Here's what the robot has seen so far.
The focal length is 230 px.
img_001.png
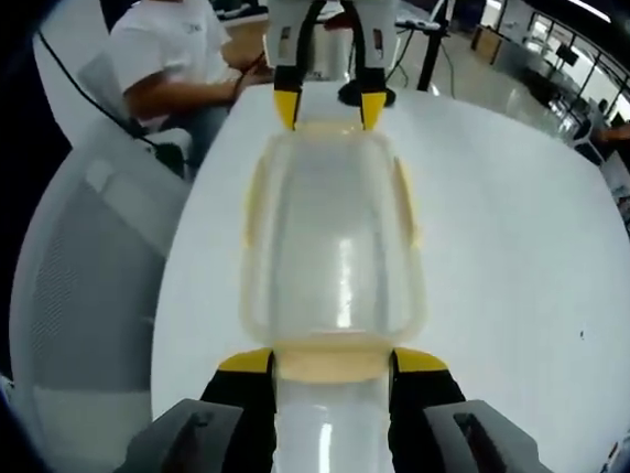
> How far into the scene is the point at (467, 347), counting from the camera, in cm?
Approx. 18.0 cm.
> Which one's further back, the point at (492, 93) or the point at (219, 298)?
The point at (492, 93).
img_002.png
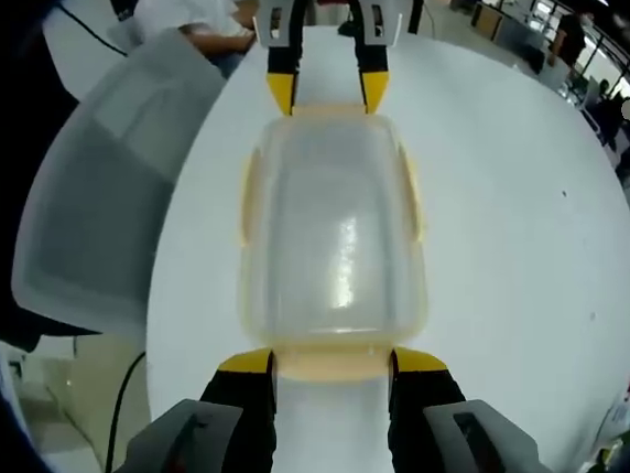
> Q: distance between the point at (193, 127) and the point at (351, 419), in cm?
Approx. 42.7 cm.
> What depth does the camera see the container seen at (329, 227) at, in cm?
Approx. 19.2 cm.
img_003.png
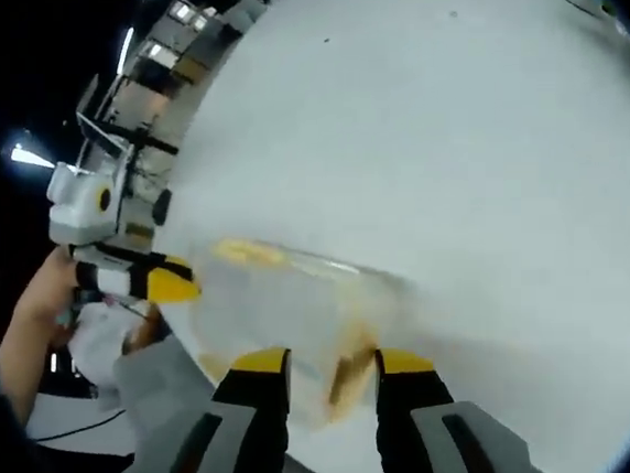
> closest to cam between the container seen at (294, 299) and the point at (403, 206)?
The point at (403, 206).
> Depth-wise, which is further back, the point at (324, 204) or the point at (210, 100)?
The point at (210, 100).
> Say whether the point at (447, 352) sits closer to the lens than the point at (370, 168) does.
Yes.
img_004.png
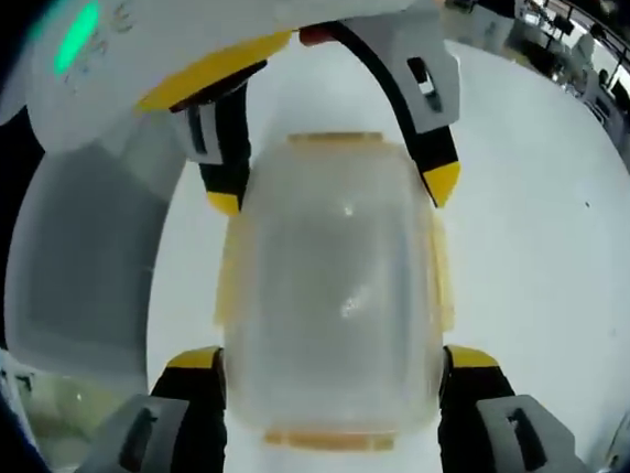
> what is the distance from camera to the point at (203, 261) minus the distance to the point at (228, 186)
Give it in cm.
Approx. 7.3 cm.
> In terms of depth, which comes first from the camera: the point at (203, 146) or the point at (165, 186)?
The point at (203, 146).
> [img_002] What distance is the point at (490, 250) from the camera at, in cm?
Approx. 19.8 cm.
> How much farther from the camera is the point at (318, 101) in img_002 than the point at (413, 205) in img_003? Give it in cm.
11.1 cm.
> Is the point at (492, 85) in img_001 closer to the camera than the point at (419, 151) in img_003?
No.
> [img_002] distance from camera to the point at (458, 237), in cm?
Approx. 20.7 cm.
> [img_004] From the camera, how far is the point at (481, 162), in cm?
Approx. 20.9 cm.
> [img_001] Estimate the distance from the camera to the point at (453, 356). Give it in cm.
Approx. 17.8 cm.
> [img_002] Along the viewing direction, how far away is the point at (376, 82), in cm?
Approx. 14.6 cm.
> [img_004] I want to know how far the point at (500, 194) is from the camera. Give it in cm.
Approx. 19.2 cm.
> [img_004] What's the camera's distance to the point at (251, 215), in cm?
Approx. 15.3 cm.
